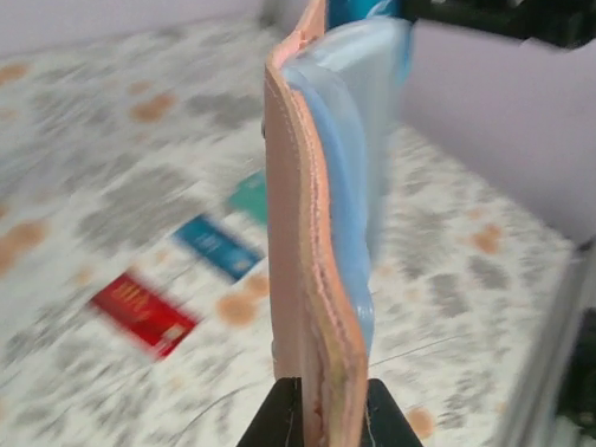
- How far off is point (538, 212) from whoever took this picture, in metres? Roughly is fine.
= 0.87
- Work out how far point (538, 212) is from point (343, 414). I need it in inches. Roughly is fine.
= 36
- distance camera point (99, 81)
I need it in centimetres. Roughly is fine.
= 67
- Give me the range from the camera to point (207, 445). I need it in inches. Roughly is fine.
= 16
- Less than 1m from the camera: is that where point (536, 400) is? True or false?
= True
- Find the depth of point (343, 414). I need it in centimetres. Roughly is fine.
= 6
